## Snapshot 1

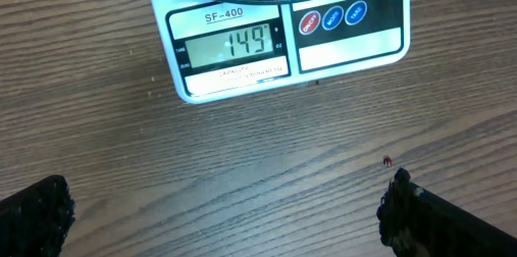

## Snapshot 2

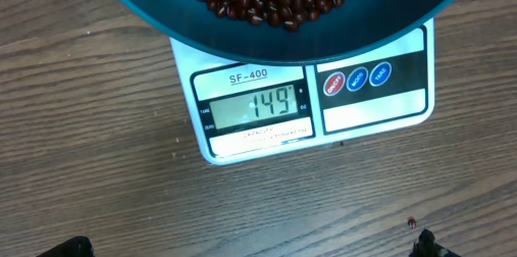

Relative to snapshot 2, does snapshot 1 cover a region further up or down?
down
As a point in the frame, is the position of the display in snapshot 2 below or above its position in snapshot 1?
below
